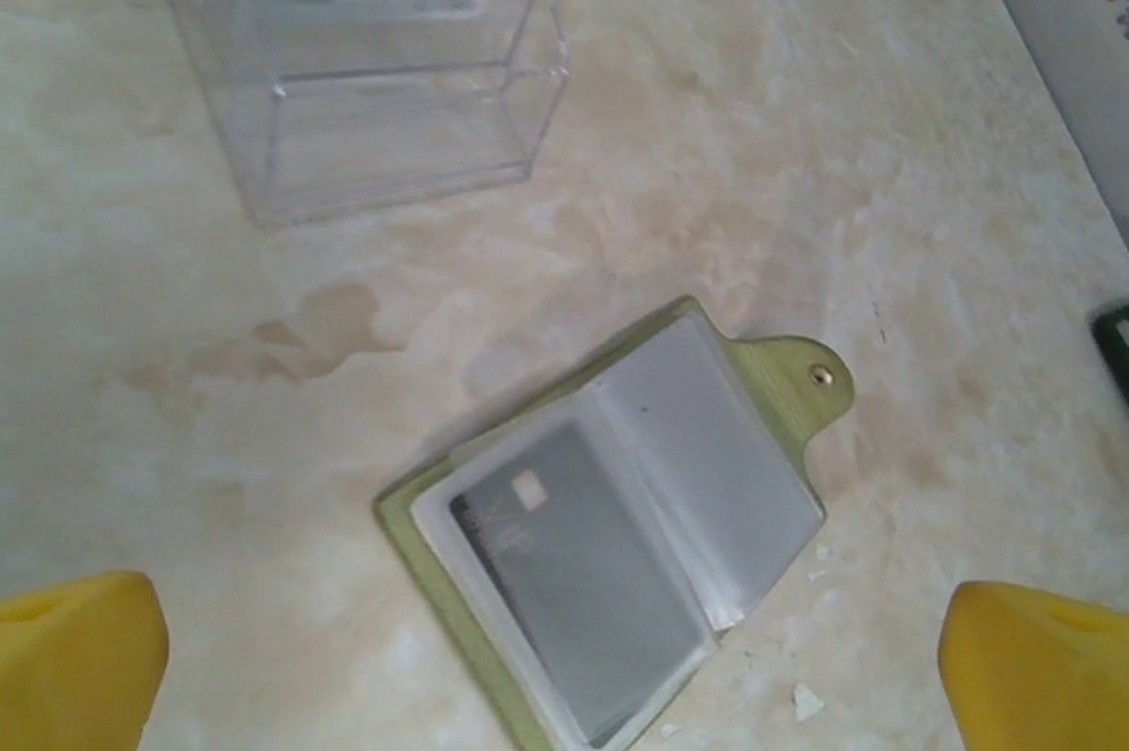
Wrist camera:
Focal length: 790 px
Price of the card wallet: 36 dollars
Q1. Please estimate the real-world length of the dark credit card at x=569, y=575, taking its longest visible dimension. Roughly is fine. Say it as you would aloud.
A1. eighty-four millimetres

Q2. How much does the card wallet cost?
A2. The card wallet costs 36 dollars.

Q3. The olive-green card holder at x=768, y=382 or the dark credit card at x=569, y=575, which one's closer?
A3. the dark credit card

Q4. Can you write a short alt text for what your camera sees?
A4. An open card wallet lies on a marbled surface near a clear container, with two yellow gripper fingertips at the lower edges.

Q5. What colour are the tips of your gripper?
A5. My gripper tips are yellow.

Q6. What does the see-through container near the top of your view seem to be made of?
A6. It seems to be made of clear plastic.

